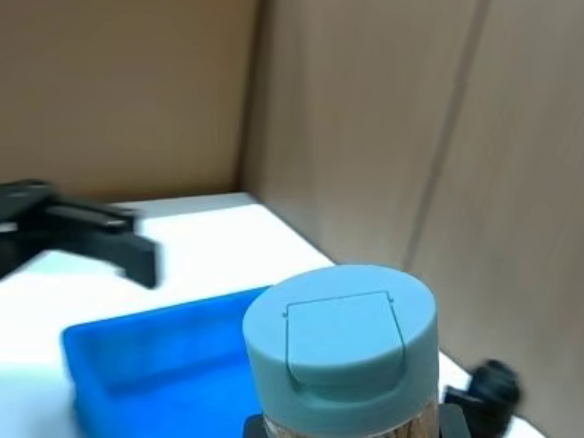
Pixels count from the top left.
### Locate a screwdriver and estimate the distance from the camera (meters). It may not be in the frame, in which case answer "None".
None

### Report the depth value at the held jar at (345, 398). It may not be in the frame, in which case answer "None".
0.118 metres

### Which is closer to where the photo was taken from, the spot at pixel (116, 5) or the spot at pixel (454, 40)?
the spot at pixel (454, 40)

